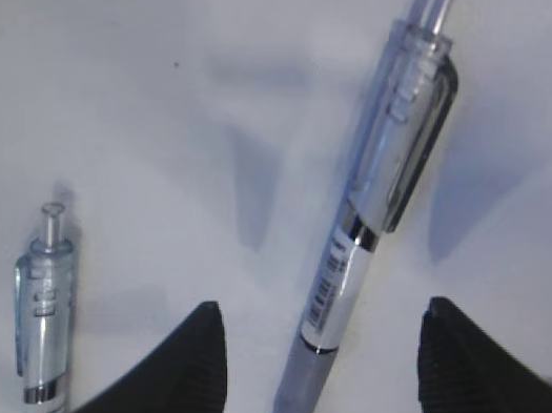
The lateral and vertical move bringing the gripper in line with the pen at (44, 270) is 7.2 cm left and 0.1 cm up.
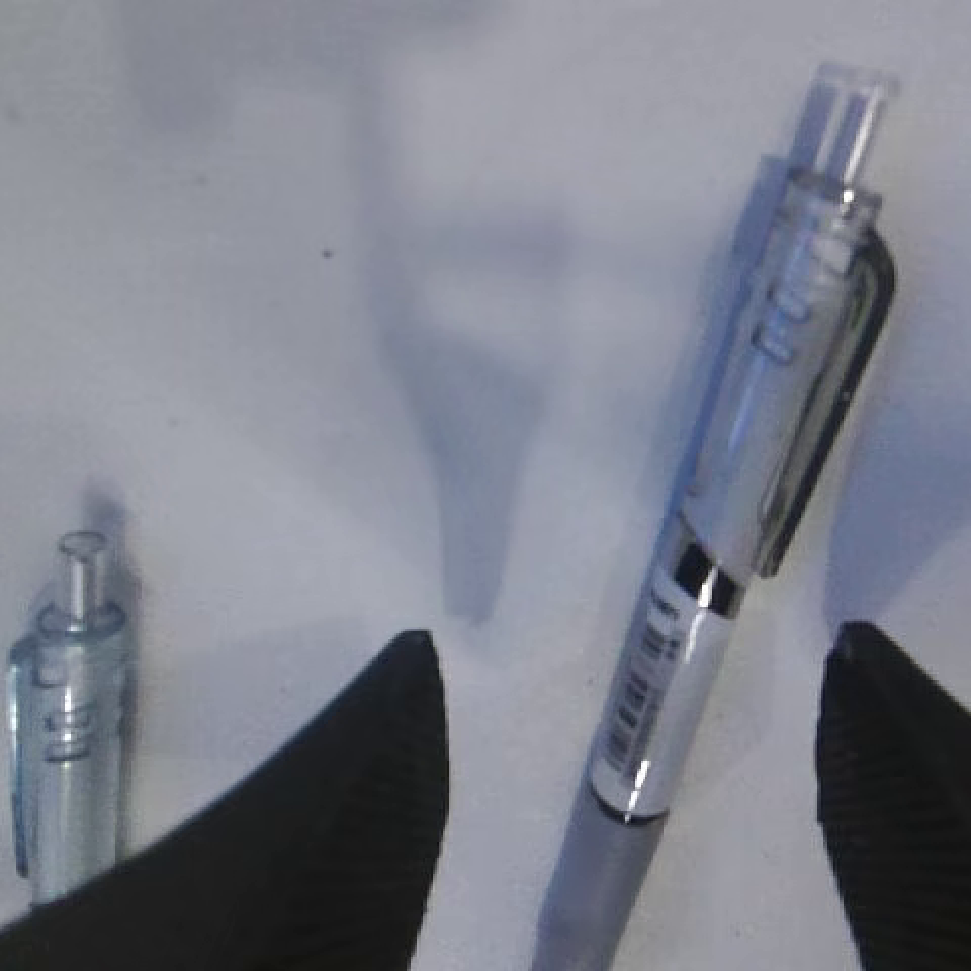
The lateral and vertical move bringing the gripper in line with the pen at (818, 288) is 2.1 cm right and 4.5 cm up.
